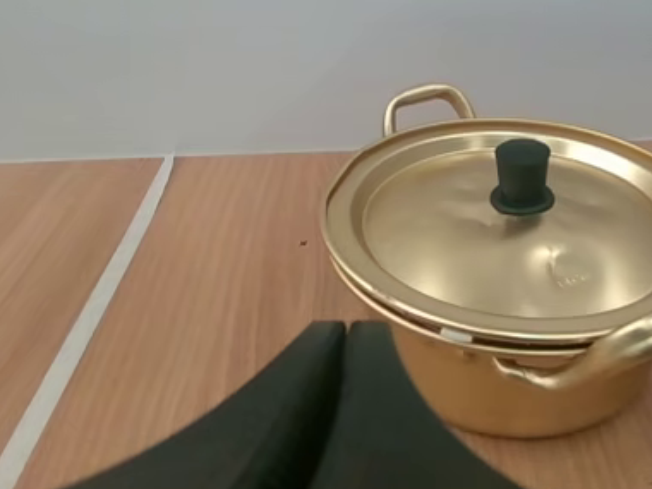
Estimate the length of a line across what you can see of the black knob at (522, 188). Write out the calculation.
Real size ≈ 3.4 cm
Opposite edges: (522, 138), (522, 217)
Apparent size = 217 - 138 = 79 px
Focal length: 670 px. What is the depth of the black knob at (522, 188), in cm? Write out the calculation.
Distance = focal length × real size / apparent size = 670 × 3.4 / 79 = 28.8 cm
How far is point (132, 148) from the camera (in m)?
0.490
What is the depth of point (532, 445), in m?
0.271
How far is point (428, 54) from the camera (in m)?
0.465
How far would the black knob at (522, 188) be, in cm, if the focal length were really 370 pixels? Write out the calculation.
Distance = focal length × real size / apparent size = 370 × 3.4 / 79 = 15.9 cm
